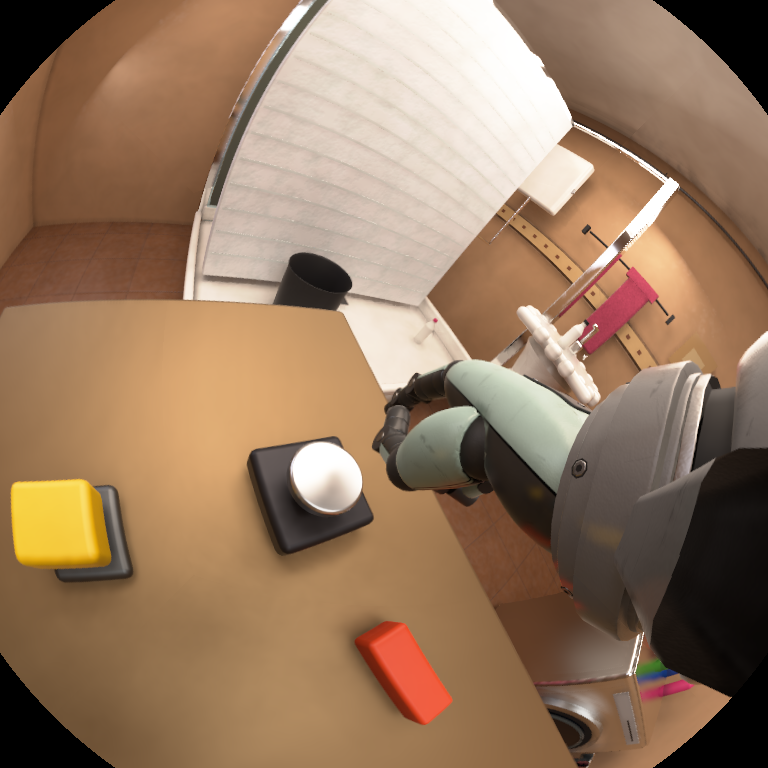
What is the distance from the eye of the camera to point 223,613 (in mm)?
151

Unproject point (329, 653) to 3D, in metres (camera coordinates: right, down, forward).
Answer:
(-0.049, 0.243, 0.169)

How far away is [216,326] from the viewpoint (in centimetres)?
32.2

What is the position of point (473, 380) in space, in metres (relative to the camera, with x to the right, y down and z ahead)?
(0.034, -0.001, 0.104)

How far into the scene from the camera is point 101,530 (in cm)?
10.5

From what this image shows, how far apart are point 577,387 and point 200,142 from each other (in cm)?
274.3

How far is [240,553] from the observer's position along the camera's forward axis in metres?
0.194

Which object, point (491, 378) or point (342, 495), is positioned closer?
point (491, 378)

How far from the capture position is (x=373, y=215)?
1.319 meters

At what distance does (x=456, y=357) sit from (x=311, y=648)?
6.567 ft

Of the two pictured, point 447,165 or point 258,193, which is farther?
point 447,165

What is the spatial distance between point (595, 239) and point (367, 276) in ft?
5.869

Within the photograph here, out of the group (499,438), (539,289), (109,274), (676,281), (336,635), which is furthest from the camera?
(539,289)

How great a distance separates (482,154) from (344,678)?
6.387 ft

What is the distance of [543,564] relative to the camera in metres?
1.504

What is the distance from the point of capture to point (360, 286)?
1.750 m

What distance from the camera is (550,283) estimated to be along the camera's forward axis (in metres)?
1.890

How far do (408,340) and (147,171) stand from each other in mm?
2334

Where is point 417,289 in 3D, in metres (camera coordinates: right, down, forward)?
(0.250, -0.704, 2.016)

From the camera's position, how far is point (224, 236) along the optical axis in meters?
1.041

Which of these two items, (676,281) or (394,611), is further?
(676,281)

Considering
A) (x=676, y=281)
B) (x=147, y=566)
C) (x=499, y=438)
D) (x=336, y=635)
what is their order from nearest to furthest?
(x=499, y=438)
(x=147, y=566)
(x=336, y=635)
(x=676, y=281)

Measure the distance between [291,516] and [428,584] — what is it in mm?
183
